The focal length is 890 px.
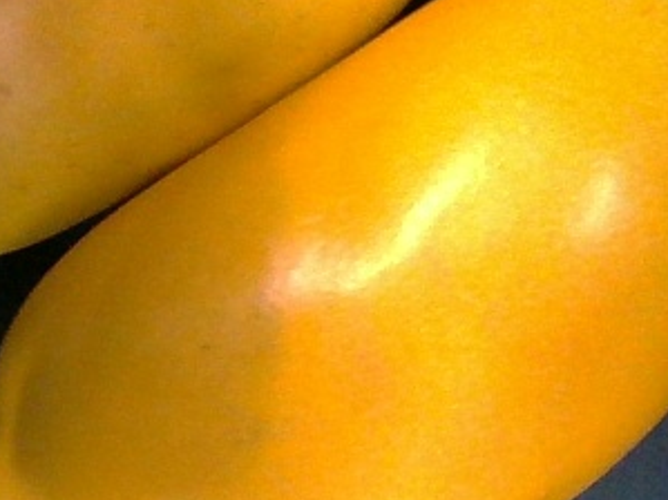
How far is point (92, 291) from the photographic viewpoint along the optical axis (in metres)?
0.102

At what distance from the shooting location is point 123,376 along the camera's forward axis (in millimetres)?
97

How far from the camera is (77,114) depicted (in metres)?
0.100

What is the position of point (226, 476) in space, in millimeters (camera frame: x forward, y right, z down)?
(93, -11, 24)

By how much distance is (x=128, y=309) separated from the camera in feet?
0.321

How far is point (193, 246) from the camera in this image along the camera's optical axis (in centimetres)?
9.6

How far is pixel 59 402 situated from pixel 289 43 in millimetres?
49

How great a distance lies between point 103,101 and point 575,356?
0.187 feet

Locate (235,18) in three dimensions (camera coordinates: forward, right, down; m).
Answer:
(0.096, -0.011, -0.024)

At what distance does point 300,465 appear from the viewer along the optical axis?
3.60 inches

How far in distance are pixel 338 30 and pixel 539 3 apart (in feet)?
0.069

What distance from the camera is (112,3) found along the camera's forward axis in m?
0.093

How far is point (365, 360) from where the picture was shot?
0.294 feet

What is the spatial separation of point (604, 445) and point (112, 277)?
2.26 inches

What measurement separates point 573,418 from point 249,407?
3.3 centimetres

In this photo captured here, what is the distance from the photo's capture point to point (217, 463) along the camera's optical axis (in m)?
0.093

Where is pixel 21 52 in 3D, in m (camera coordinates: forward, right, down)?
(0.095, -0.034, -0.021)

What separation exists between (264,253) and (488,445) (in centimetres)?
3.0
